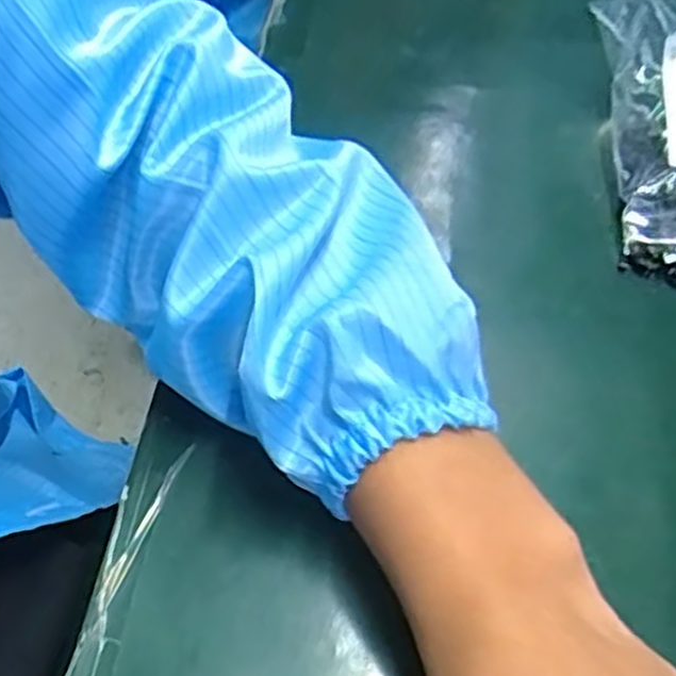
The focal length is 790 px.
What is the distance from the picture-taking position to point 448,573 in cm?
21.4

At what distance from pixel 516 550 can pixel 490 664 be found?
35 mm

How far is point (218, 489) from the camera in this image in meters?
0.28

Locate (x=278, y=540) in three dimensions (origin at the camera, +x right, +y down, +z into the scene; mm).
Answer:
(-21, 71, 267)

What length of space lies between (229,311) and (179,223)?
4.4 centimetres

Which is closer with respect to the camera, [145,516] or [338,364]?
[338,364]

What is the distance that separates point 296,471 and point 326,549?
0.126ft

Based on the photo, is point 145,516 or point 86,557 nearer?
point 145,516

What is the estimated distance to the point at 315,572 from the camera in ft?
0.85

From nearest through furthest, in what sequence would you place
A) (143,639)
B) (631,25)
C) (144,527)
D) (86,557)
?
(143,639)
(144,527)
(86,557)
(631,25)

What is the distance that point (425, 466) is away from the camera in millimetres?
233

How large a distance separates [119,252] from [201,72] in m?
0.07

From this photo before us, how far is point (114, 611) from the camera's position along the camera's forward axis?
24.0cm

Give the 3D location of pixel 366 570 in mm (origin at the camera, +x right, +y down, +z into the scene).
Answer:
(10, 79, 261)

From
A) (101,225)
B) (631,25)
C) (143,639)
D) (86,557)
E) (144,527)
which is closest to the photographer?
(143,639)

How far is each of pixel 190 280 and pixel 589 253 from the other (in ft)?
0.67

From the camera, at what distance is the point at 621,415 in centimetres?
31.0

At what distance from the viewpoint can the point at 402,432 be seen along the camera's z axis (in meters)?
0.24

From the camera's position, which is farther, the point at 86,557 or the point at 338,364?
the point at 86,557

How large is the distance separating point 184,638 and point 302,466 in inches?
2.65

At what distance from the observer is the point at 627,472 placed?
29.2 centimetres

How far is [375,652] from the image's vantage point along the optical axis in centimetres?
24.0

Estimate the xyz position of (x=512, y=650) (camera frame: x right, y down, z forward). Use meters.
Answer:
(0.044, 0.080, 0.197)
